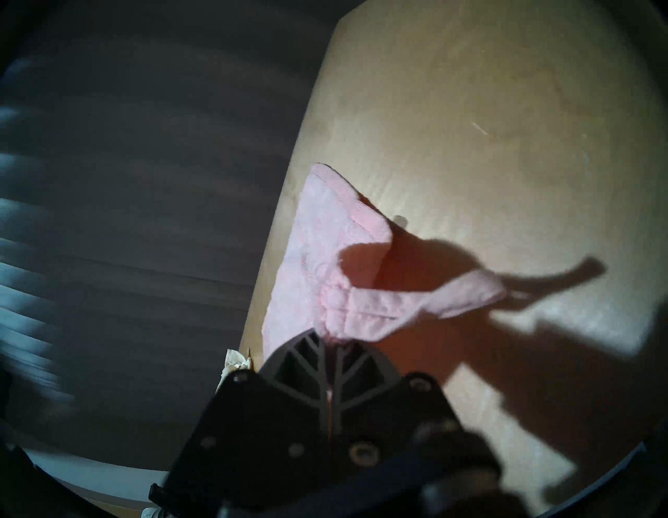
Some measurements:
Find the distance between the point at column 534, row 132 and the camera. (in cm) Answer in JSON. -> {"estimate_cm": 9.3}
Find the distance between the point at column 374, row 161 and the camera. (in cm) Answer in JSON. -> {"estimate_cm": 21.6}
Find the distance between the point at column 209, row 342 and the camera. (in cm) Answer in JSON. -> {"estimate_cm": 152.2}
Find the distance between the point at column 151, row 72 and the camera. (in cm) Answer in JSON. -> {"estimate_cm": 73.8}
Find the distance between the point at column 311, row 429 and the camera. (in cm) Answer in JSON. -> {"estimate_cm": 5.8}
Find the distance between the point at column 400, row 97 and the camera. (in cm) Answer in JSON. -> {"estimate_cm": 19.2}
